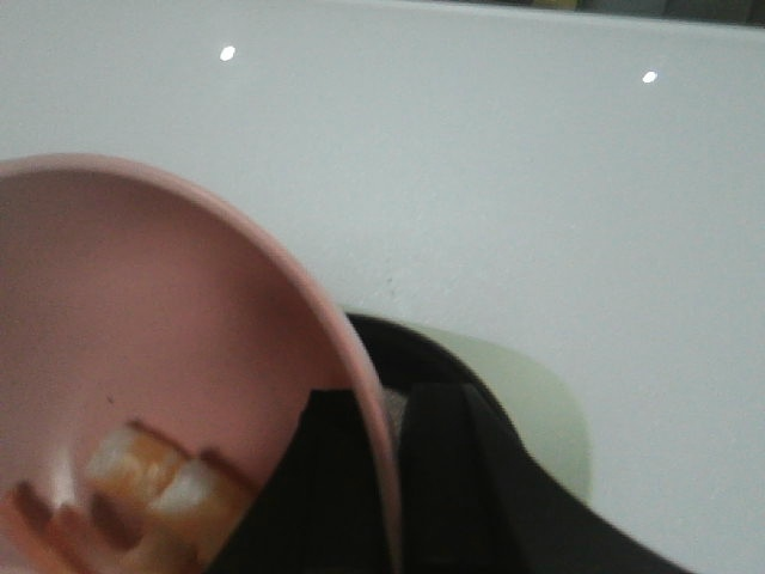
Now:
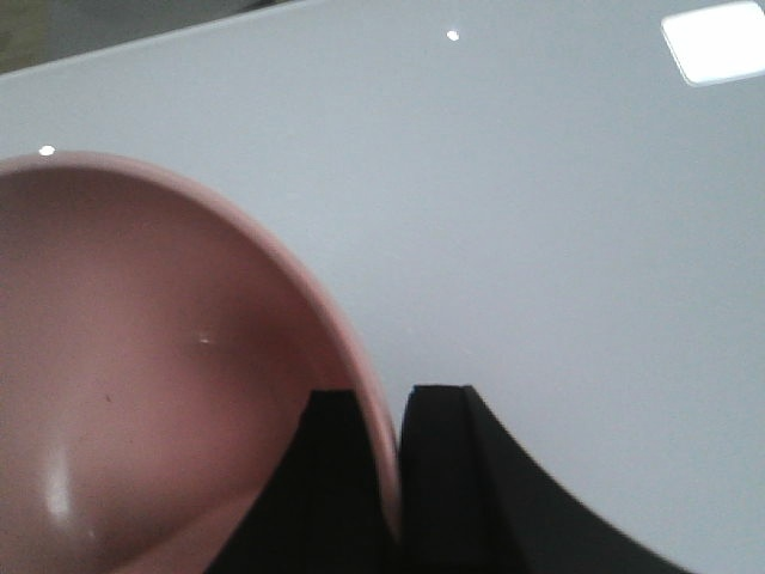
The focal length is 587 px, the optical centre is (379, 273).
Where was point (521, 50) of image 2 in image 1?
out of view
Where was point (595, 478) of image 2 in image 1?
out of view
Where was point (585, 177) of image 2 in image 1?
out of view
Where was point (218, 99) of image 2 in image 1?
[511, 115]
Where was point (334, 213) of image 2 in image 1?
[641, 328]
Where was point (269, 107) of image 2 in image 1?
[576, 148]
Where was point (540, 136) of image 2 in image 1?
out of view
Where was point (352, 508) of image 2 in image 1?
on the gripper
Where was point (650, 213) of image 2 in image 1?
out of view
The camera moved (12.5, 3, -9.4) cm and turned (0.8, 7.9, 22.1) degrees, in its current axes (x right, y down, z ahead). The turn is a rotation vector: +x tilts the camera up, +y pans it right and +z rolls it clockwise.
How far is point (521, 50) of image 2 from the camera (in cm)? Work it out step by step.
Match in image 1: out of view, so can't triangulate
Estimated depth ≈ 45.3 cm
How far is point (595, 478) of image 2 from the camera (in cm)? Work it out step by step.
Match in image 1: out of view, so can't triangulate
Estimated depth ≈ 29.3 cm
